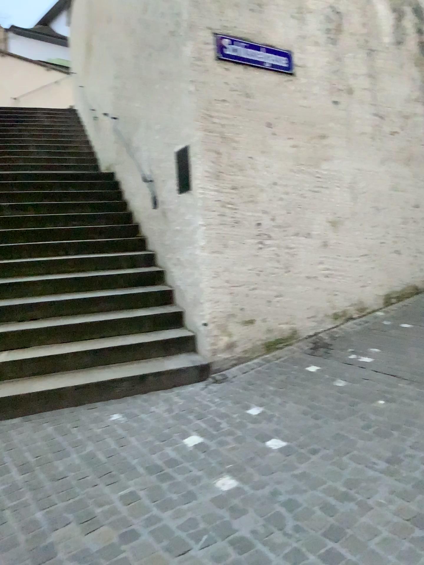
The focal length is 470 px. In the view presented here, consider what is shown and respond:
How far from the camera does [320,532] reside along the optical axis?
198 cm

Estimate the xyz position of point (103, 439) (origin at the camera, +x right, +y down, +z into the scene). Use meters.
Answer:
(-0.65, 0.99, 2.85)

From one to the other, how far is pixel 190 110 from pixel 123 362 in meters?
2.17

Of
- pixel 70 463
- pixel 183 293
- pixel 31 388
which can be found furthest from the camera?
pixel 183 293

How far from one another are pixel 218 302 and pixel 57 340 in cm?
138

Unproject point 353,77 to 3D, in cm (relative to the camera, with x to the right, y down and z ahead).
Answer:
(147, -206, 484)

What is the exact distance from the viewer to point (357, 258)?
4.90 m

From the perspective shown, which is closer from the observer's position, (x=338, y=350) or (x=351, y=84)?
(x=338, y=350)

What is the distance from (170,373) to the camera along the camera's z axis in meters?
3.74

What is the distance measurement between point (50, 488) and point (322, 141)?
12.4ft

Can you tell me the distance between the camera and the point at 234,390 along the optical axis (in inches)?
138

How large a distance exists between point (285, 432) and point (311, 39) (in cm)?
370

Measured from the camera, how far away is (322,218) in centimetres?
459

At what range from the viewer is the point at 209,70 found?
3.86 m

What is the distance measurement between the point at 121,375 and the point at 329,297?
2191mm

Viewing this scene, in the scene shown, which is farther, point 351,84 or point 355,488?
point 351,84

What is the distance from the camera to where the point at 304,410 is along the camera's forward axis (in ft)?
10.1

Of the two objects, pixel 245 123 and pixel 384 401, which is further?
pixel 245 123

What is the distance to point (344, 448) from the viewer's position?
260 centimetres

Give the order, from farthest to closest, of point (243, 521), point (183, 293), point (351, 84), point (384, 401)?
1. point (351, 84)
2. point (183, 293)
3. point (384, 401)
4. point (243, 521)

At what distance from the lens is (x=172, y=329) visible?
4254 mm

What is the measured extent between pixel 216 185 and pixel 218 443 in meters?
2.05

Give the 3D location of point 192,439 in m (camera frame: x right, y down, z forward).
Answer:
(-0.11, 0.98, 2.81)
